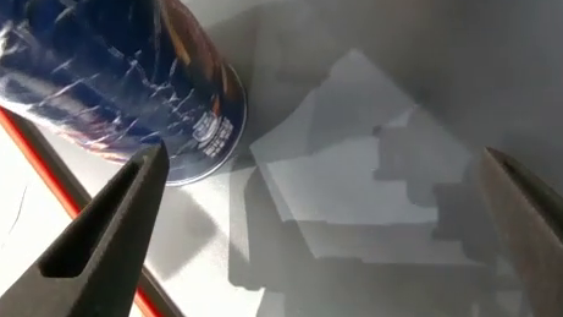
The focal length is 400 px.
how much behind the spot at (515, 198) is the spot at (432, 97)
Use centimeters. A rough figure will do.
10
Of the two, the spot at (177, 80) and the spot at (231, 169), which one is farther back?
spot at (231, 169)
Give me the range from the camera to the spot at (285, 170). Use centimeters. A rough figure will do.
19
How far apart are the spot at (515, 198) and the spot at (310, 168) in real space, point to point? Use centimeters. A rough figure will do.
10
